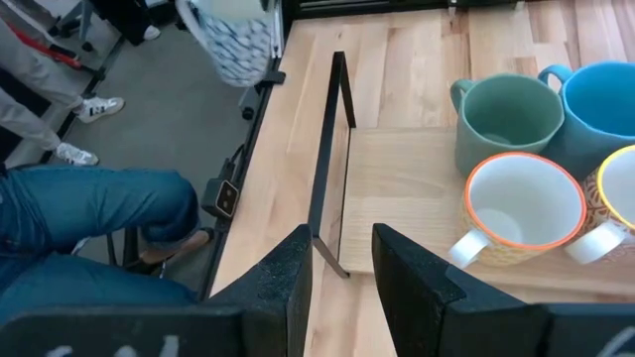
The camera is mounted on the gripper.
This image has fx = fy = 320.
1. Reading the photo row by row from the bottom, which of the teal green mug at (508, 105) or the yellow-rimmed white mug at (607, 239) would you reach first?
the yellow-rimmed white mug
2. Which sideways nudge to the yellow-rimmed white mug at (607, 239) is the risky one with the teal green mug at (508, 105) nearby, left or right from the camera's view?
left
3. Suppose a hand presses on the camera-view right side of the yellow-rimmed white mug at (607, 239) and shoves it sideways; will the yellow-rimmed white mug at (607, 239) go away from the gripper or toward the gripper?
toward the gripper
